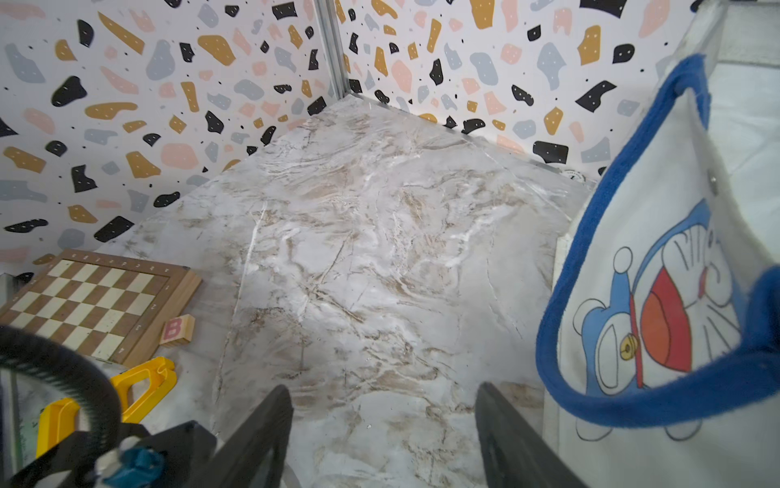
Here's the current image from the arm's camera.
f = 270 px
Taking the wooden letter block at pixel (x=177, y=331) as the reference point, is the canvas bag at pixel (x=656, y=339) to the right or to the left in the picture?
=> right
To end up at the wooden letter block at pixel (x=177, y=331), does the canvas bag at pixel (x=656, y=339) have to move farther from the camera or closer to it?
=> farther
